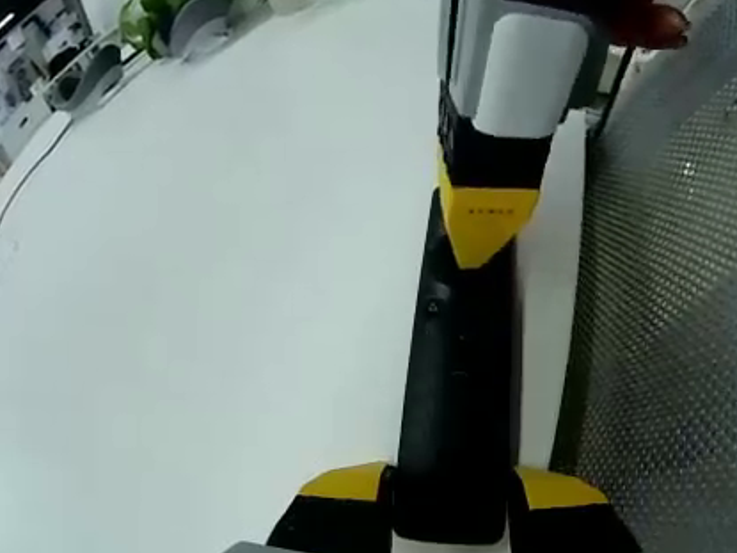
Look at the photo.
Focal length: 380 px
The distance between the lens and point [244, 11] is 47.5 cm.
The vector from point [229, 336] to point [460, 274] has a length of 11.2 cm.
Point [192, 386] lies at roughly 16.2 cm from the camera.
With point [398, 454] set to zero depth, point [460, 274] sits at 2.3 cm.
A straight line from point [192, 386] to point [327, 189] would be 12.7 cm long.
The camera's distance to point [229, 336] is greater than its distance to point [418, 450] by 5.5 cm.
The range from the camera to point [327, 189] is 20.8 cm.
